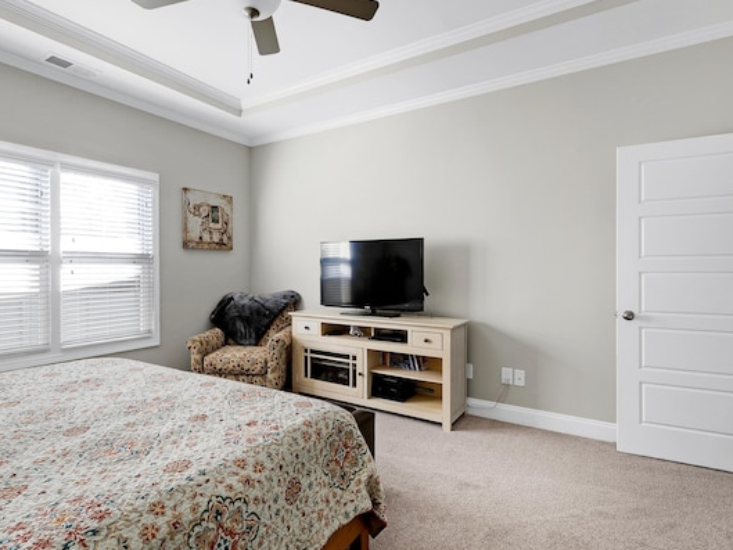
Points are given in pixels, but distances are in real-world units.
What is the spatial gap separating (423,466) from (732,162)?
2562 millimetres

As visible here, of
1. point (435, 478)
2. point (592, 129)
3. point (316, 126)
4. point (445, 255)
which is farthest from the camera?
point (316, 126)

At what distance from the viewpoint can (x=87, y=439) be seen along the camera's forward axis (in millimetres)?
1366

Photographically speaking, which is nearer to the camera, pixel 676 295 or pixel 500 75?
pixel 676 295

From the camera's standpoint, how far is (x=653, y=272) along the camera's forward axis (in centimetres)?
275

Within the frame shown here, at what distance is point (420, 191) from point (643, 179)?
163 cm

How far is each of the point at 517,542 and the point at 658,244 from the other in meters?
1.98

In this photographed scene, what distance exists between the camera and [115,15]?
2617mm

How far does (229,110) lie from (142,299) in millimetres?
1960

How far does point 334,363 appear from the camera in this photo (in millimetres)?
3739

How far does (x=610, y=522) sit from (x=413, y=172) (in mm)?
2799

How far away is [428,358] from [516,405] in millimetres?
748

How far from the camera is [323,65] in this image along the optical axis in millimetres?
3339

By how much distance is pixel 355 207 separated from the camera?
13.5 feet

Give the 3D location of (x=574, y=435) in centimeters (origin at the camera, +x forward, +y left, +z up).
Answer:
(312, -149, -115)

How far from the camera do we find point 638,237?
2792mm

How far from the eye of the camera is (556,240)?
3.19m

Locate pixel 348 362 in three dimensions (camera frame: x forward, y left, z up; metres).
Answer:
(3.66, 0.16, -0.75)

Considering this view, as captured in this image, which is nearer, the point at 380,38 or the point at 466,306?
the point at 380,38

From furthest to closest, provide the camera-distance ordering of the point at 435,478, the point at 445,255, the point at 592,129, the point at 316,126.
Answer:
the point at 316,126 > the point at 445,255 > the point at 592,129 > the point at 435,478

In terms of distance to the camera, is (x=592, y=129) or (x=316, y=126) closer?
(x=592, y=129)

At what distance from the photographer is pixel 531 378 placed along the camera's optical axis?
329cm

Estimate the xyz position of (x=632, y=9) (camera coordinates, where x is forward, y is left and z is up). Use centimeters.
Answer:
(248, -152, 153)
